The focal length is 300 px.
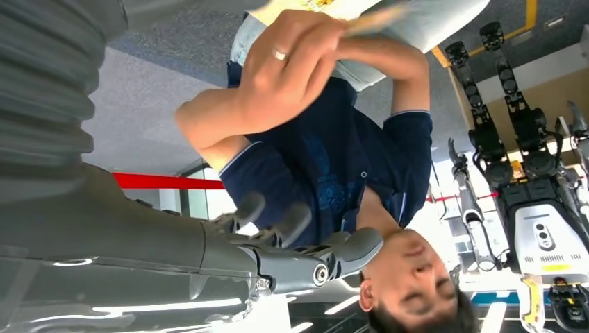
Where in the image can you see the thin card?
[376,19]

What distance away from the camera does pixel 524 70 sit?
3.22 meters
